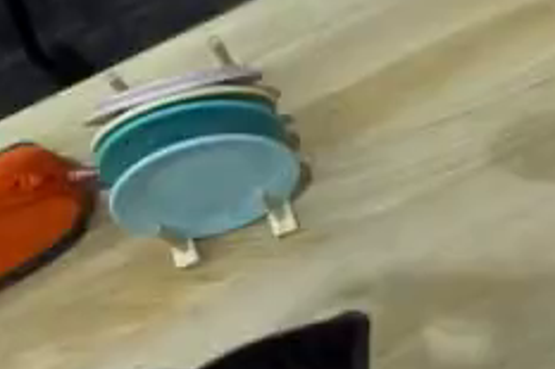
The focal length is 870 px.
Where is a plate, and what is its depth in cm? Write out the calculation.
Position in the image: (189, 194)
Endpoints: (110, 210), (297, 163)
Size in the image = √((297 - 110)² + (210 - 163)²) = 193 px
True size ≈ 11.4 cm
Distance = focal length × true size / size in the image = 870 × 11.4 / 193 = 51.4 cm
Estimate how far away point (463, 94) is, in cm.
59.0
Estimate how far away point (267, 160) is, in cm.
50.8
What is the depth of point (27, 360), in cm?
58.6
